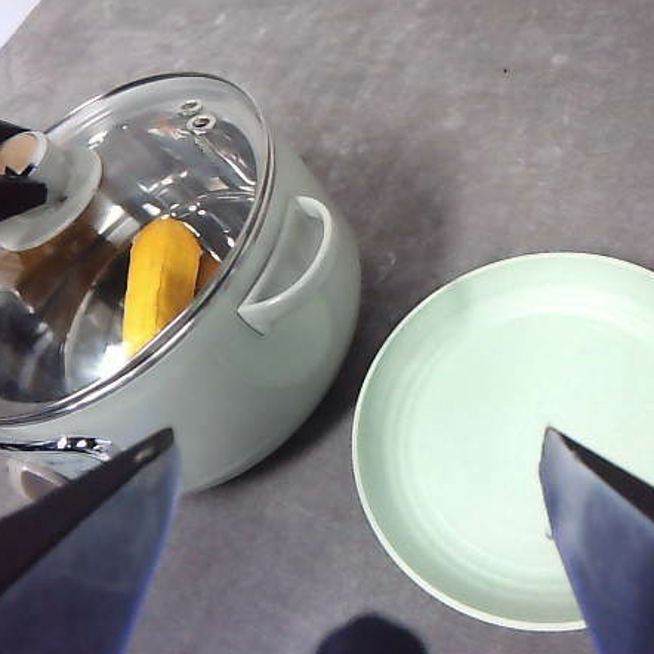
How far does the hand need to go straight ahead to be even with the yellow-orange corn at (x=162, y=281) in centimetres? Answer: around 28.4 cm
How much left-right adjustment before the fingers are lined up with the yellow-orange corn at (x=162, y=281) in centimetres? Answer: 12.4 cm to the left
